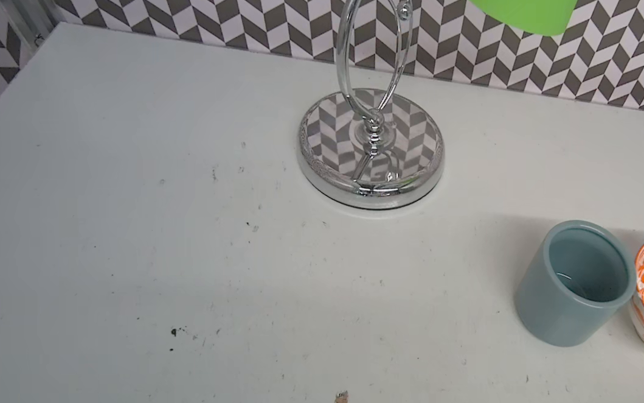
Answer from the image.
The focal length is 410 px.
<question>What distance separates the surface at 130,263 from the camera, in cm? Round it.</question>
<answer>38 centimeters</answer>
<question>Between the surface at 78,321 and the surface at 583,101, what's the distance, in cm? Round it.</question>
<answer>58 centimeters</answer>
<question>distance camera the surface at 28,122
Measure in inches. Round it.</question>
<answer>19 inches</answer>
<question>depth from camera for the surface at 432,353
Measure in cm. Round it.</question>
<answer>30 centimeters</answer>
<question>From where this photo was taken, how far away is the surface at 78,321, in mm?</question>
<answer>351 millimeters</answer>
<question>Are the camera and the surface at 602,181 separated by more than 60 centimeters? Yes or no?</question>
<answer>no</answer>
